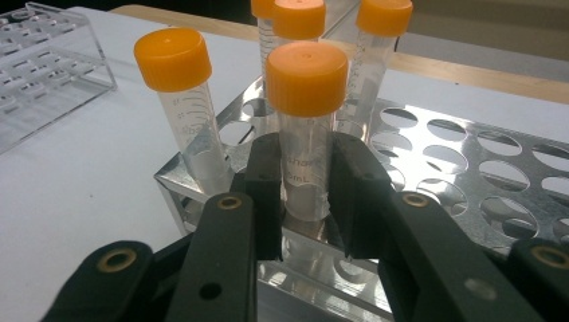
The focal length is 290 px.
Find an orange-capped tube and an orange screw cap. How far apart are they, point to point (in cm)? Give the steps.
Orange-capped tube: pixel (171, 50), depth ≈ 8.2 cm
Orange screw cap: pixel (384, 15), depth ≈ 11.4 cm
Offset across the image ≈ 7.6 cm
Depth offset = 11.4 − 8.2 = 3.2 cm
Distance = √(offset across the image² + depth offset²) = √(7.6² + 3.2²) = 8.2 cm
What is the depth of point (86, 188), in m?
0.211
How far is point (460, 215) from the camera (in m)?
0.106
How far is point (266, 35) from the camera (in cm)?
14.2
